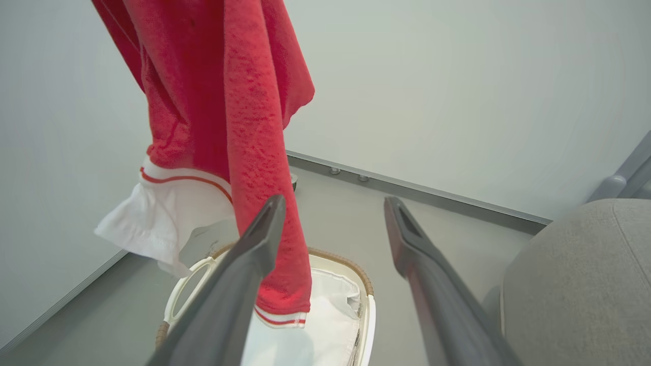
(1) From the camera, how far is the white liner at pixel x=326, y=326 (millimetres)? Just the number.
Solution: 446
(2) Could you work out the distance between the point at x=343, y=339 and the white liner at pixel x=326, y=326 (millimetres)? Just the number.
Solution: 36
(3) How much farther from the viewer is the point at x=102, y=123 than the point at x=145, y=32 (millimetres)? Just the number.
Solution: 320
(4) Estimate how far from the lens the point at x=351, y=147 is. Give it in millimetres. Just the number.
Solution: 727
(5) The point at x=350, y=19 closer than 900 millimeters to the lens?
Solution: yes
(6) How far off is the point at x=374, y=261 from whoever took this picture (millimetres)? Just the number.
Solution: 607
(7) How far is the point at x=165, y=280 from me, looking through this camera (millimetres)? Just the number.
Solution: 569
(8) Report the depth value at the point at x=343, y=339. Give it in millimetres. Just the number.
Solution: 431
